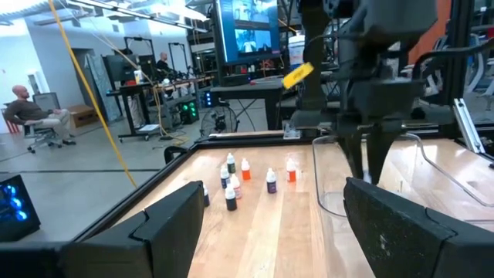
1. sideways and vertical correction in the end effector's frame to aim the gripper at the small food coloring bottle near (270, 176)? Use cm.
Right by 3.1 centimetres / down by 17.8 centimetres.
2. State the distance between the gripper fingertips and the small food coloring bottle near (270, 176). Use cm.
39.0 centimetres.
